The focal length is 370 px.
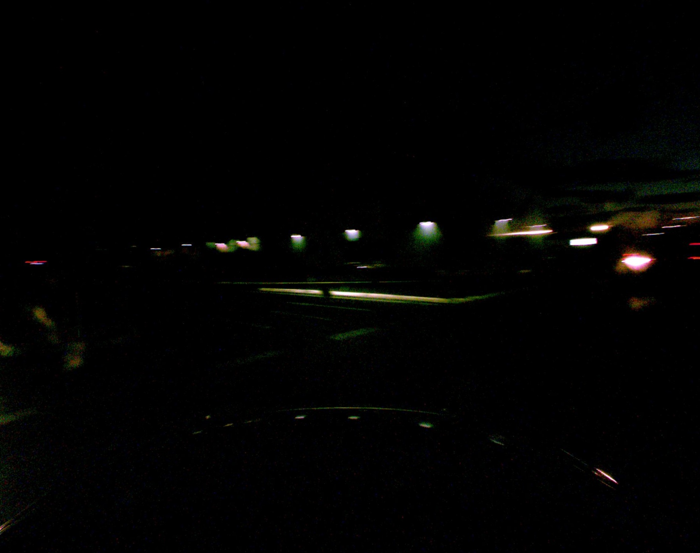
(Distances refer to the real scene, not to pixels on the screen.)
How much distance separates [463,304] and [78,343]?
10.9 m

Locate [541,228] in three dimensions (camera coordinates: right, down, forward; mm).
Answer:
(32600, -8095, 63475)

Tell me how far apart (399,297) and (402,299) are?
0.47 m

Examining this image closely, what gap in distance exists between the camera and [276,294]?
59.9ft

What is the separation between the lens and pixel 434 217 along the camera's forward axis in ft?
147

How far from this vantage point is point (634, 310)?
1005 centimetres

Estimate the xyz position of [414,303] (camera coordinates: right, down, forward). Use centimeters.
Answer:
(237, 92, 1328)

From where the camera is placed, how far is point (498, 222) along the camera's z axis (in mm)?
44633

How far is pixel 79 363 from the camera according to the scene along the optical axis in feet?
21.9

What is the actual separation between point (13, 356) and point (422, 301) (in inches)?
463

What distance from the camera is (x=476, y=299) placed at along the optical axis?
14.0m

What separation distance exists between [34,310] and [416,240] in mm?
38357

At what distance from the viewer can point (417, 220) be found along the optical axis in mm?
45813

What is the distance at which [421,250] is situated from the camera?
4608 cm

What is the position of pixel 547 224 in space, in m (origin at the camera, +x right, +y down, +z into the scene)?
(35.47, -9.33, 67.10)

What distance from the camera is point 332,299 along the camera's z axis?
49.9 ft
